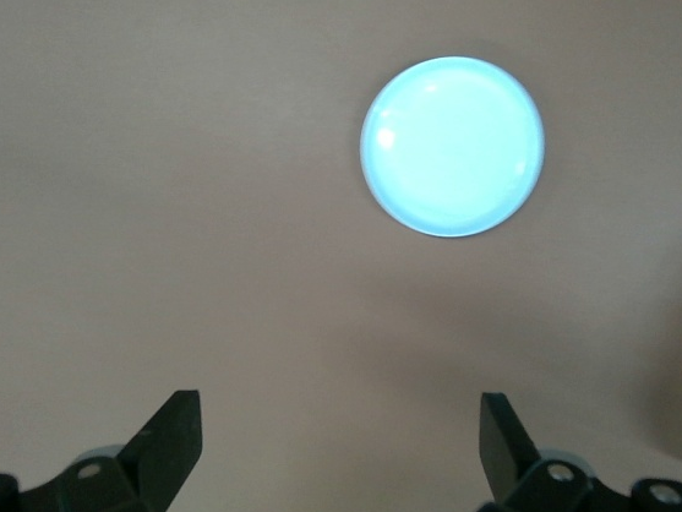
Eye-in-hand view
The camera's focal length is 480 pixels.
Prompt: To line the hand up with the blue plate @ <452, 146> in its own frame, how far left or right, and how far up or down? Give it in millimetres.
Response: right by 97 / up by 131

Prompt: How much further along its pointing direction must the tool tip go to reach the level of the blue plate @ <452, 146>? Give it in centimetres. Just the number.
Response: 35.3

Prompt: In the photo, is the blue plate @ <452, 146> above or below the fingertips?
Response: above

